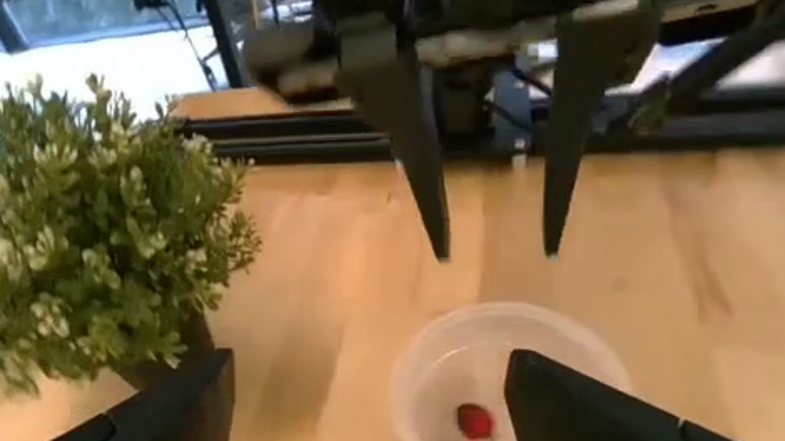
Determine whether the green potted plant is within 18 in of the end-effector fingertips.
Yes.
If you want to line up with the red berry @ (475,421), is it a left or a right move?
right
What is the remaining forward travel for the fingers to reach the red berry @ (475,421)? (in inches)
6.8
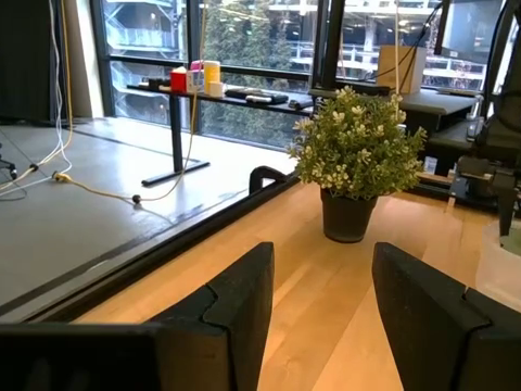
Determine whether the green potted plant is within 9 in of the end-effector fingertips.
No.
